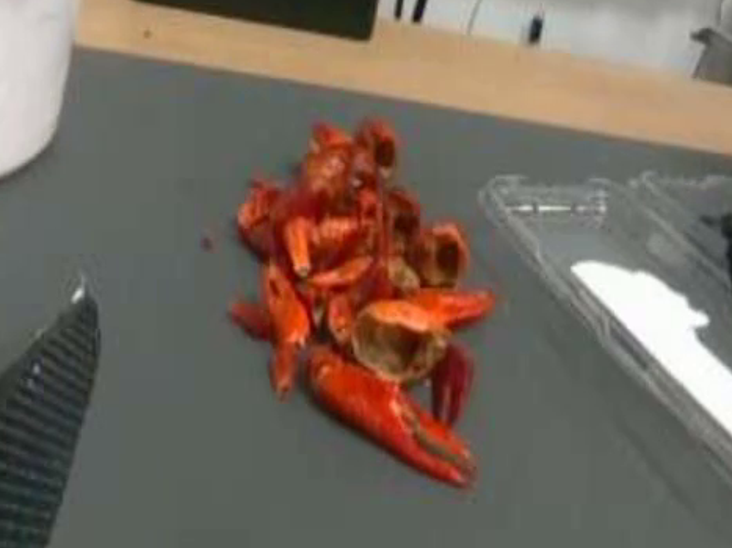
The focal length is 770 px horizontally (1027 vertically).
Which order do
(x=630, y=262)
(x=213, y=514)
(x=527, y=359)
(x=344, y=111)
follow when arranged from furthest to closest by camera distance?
(x=344, y=111) > (x=630, y=262) > (x=527, y=359) > (x=213, y=514)

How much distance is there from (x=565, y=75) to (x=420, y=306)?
50.8 cm

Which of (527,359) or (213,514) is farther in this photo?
(527,359)

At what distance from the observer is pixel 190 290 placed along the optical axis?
0.324 m

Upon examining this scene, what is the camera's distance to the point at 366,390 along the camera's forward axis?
0.912 ft

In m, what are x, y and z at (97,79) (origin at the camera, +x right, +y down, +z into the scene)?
(-0.174, -0.095, 0.486)

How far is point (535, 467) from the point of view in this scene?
0.283m

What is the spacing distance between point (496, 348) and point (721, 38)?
2022mm

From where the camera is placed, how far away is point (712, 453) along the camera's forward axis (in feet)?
1.026

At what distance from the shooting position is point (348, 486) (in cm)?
25.6

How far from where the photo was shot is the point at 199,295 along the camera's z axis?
32.4 centimetres

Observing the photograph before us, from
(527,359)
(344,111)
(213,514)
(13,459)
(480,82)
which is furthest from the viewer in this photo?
(480,82)

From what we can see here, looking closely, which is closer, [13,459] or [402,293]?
[13,459]

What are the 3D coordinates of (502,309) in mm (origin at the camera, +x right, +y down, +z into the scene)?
(64, 12, 368)

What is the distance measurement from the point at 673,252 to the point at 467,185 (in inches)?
4.88

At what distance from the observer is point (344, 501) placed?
251mm

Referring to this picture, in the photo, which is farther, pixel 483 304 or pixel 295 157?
pixel 295 157

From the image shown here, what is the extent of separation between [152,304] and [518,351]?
15.7 centimetres

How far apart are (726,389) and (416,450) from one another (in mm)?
159

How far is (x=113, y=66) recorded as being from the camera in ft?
1.686

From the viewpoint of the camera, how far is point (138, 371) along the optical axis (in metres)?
0.277

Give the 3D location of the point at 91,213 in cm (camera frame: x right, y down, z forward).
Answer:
(-12.9, -2.1, 35.4)

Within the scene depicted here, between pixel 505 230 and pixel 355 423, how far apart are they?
7.37 inches
